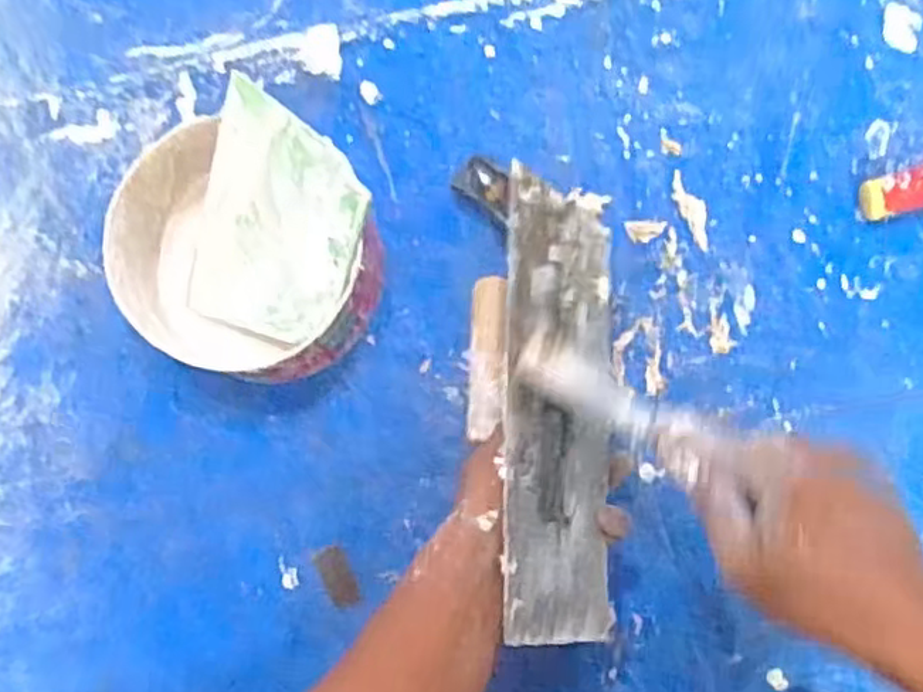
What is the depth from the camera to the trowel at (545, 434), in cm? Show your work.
Opposite edges: (521, 166), (569, 644)
Physical size across the view ≈ 28.2 cm
Size in the image = √((569 − 521)² + (644 − 166)²) = 480 px
Focal length ≈ 850 px
Distance from the camera = focal length × physical size / size in the image = 850 × 28.2 / 480 = 49.9 cm
